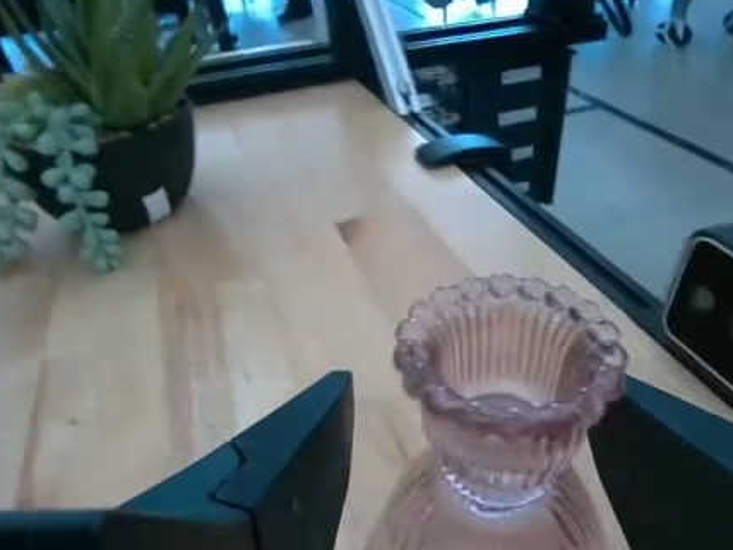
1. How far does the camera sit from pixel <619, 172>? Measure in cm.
204.0 cm.
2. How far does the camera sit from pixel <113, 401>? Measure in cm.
21.4 cm.
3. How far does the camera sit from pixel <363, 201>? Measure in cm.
32.6 cm.
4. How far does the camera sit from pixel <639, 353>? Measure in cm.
20.2 cm.
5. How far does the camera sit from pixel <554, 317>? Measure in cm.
9.9 cm.
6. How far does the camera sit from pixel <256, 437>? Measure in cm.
7.7 cm.
